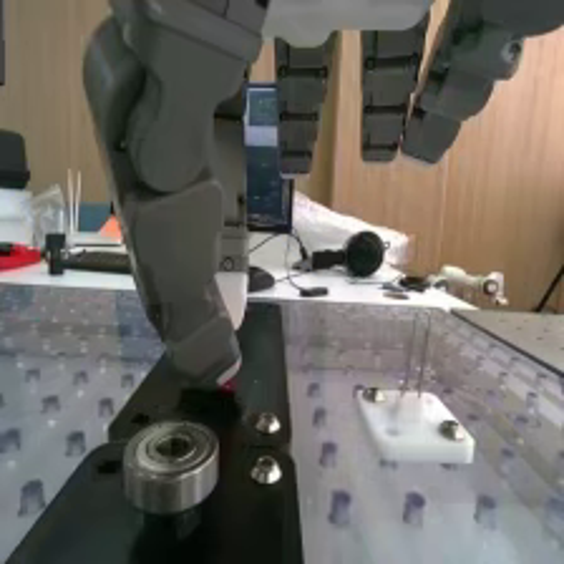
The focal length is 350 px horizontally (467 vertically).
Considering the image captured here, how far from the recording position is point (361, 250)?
3.086ft

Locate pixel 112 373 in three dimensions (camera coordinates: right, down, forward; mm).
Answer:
(-95, 38, 188)

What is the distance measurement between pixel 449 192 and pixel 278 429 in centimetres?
279.7

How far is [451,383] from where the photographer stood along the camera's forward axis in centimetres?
20.2

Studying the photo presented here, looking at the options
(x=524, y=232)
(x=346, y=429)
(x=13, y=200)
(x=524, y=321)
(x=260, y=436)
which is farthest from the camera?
(x=524, y=232)

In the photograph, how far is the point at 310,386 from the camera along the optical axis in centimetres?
19.0

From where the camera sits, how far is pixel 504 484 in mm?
127

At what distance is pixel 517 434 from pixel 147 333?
228 millimetres

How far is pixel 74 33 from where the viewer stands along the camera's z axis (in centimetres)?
251.4

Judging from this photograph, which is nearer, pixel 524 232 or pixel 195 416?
pixel 195 416

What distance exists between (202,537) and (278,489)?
0.026 m

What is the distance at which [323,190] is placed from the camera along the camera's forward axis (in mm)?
2647

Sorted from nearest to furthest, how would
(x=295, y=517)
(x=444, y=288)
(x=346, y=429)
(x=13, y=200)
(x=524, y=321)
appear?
(x=295, y=517) → (x=346, y=429) → (x=524, y=321) → (x=13, y=200) → (x=444, y=288)

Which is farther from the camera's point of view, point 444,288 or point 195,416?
point 444,288

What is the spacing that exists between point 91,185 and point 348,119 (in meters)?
1.948

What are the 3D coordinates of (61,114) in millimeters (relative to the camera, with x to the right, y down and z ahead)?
(-1682, -941, 2568)

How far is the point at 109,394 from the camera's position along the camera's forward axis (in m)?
0.168

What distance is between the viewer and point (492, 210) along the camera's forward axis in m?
2.647

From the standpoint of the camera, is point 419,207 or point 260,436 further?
point 419,207

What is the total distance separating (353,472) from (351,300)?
23.07 inches

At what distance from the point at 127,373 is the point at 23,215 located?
1313 mm

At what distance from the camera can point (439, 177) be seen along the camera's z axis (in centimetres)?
255.4

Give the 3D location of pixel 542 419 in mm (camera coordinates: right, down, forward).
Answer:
(129, 52, 171)
